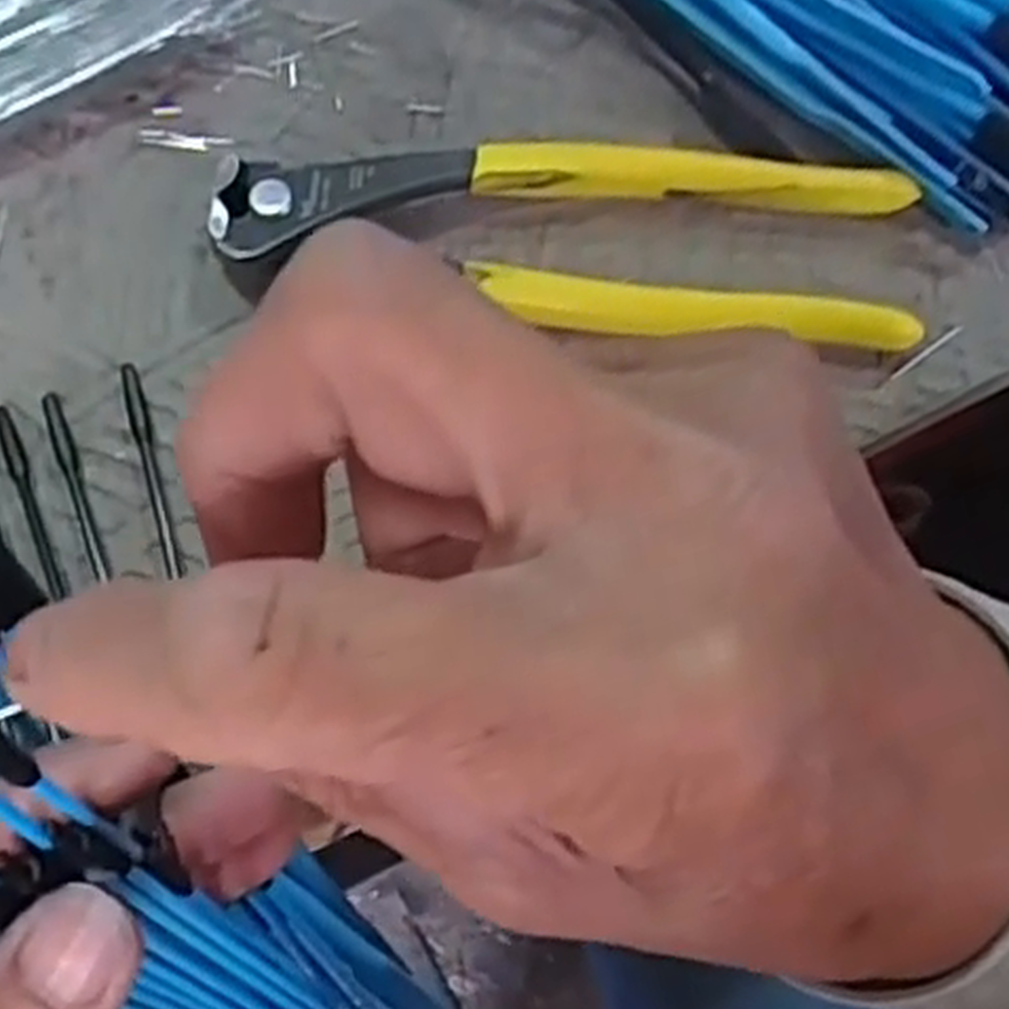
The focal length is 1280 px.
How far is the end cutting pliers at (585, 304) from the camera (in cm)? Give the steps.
Edges: (218, 258), (915, 313)
Real size across the line of sight ≈ 16.8 cm
Apparent size = sqrt((915 - 218)^2 + (313 - 258)^2) = 699 px
Distance = focal length * real size / apparent size = 1280 * 16.8 / 699 = 30.8 cm
